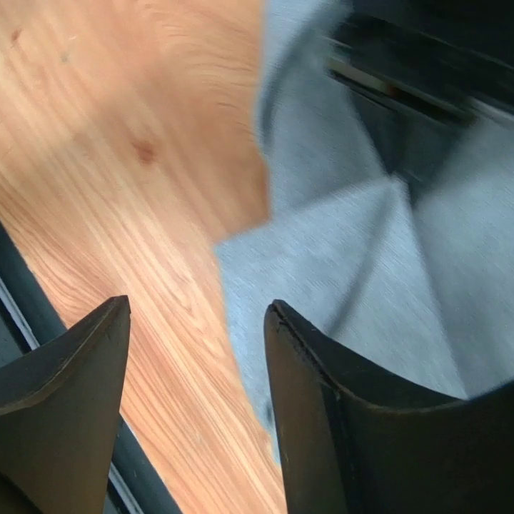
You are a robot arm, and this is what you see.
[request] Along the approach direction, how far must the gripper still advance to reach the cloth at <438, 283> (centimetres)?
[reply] 5.8 centimetres
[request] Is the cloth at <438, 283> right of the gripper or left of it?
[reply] Right
